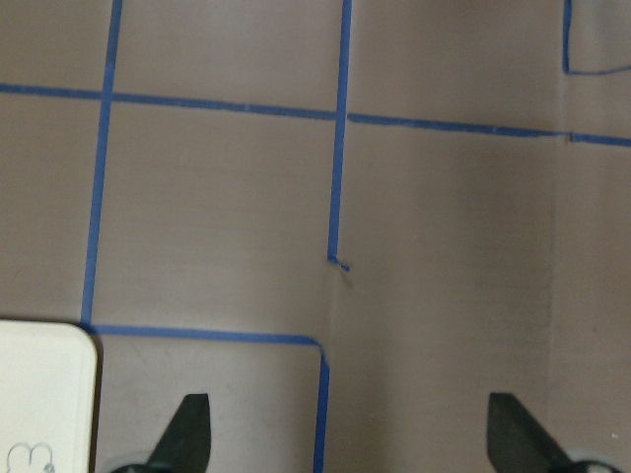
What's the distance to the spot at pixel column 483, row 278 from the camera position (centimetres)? 48.6 cm.
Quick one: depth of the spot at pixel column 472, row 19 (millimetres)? 529 mm.
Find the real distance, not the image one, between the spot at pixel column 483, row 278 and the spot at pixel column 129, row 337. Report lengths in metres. 0.364 m.
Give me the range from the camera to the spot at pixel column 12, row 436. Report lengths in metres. 0.418 m.
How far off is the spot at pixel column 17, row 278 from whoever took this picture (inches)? 17.2 in.
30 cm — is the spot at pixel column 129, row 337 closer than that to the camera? No.
